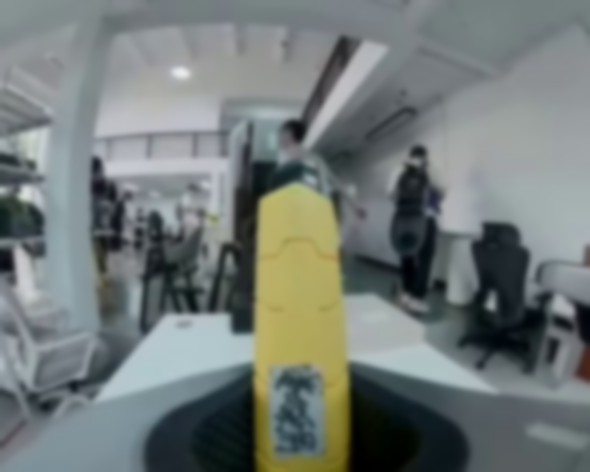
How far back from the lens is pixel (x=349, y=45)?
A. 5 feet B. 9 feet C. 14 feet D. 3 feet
B. 9 feet
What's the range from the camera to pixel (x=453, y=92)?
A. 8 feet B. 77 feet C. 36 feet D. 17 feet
A. 8 feet
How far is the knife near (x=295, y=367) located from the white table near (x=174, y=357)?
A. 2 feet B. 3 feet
A. 2 feet
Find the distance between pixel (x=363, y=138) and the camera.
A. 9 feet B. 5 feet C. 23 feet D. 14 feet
D. 14 feet
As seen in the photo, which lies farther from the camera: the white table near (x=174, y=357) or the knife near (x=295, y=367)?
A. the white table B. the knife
A. the white table
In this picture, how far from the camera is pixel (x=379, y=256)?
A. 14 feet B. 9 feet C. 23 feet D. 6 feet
A. 14 feet
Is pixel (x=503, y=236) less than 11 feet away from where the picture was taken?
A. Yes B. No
A. Yes
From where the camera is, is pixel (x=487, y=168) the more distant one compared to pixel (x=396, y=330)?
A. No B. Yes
B. Yes
